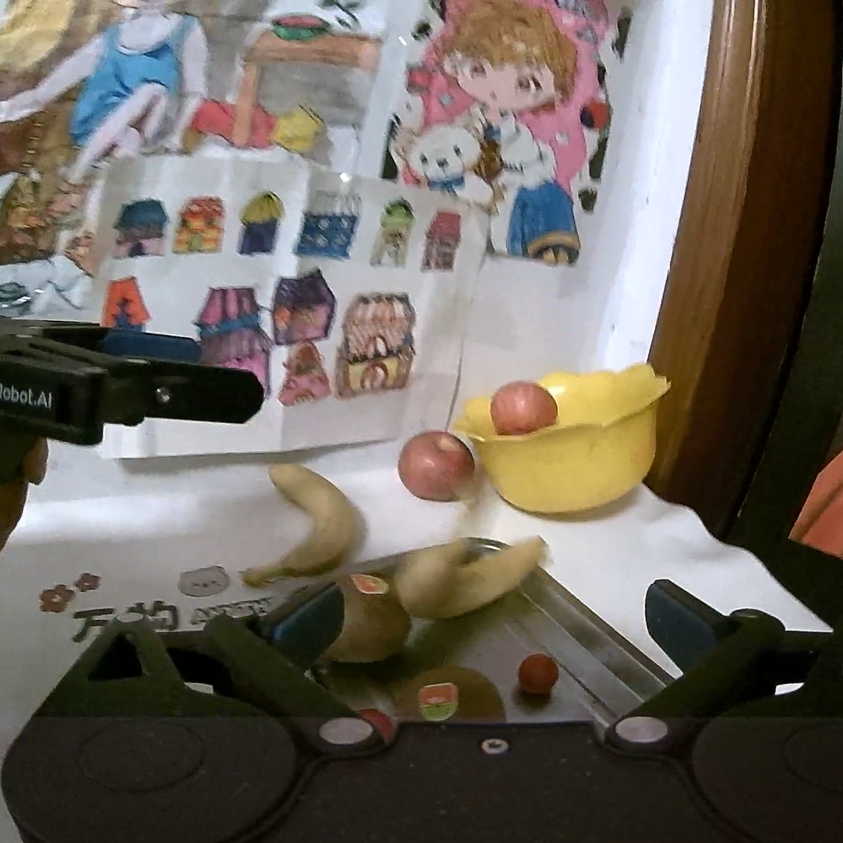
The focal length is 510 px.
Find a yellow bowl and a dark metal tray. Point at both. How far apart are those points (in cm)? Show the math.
Yellow bowl: pixel (581, 463), depth ≈ 42.8 cm
Dark metal tray: pixel (607, 676), depth ≈ 31.6 cm
Gap across the image ≈ 14.5 cm
Depth gap = 42.8 - 31.6 = 11.2 cm
Distance = √(gap across the image² + depth gap²) = √(14.5² + 11.2²) = 18.3 cm
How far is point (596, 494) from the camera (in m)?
0.45
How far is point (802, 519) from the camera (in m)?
0.72
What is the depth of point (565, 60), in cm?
41.6
